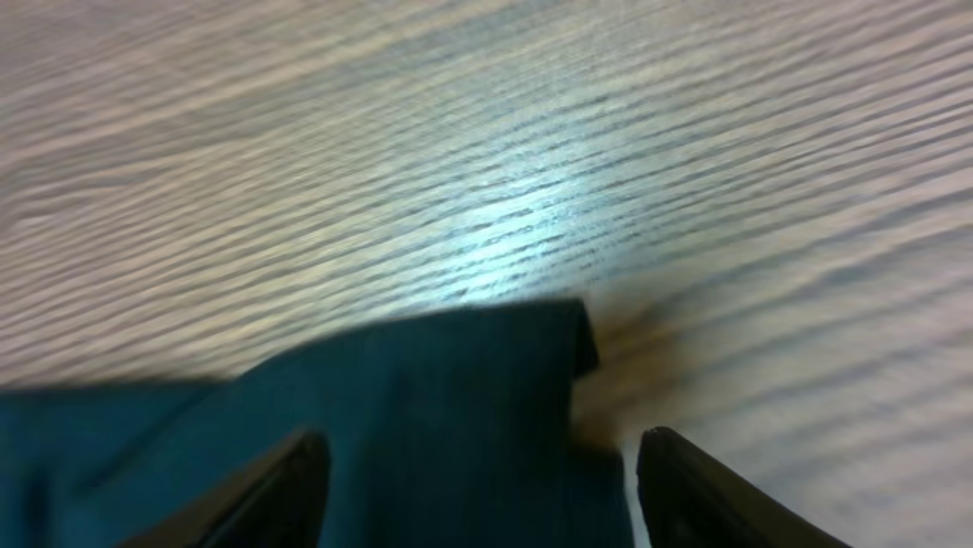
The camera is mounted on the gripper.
- How far is the black fabric @ (434, 393) from the end of the gripper fingers? Report lengths in cm. Number only.
= 4.4
